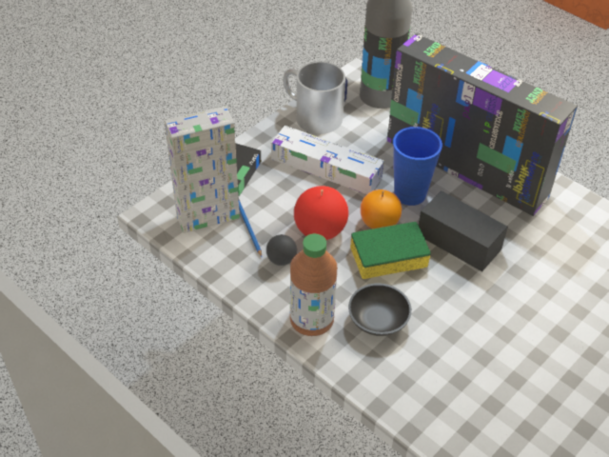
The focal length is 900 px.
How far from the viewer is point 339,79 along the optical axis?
1528 millimetres

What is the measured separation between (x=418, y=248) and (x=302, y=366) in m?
0.251

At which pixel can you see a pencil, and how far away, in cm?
(249, 228), 137.7 cm

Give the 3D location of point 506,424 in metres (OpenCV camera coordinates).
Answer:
(0.262, 0.253, 1.162)

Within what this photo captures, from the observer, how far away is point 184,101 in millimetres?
2656

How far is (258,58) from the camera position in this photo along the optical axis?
9.192 feet

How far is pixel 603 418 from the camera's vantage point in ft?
3.839

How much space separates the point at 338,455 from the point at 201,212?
759 mm

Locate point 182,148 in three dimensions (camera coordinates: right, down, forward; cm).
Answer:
(-17.1, -11.2, 125.3)

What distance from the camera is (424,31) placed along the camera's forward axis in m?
2.912

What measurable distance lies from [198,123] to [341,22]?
1.787 meters

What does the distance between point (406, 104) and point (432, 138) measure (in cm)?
9.3

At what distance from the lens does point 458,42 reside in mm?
2876

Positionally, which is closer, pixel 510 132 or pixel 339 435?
pixel 510 132

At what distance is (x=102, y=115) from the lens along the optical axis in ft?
8.550

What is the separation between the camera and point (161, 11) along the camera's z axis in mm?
2964

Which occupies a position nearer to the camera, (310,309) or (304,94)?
(310,309)

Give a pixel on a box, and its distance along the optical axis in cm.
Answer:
(481, 122), 136.5 cm

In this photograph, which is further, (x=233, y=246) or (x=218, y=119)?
(x=233, y=246)
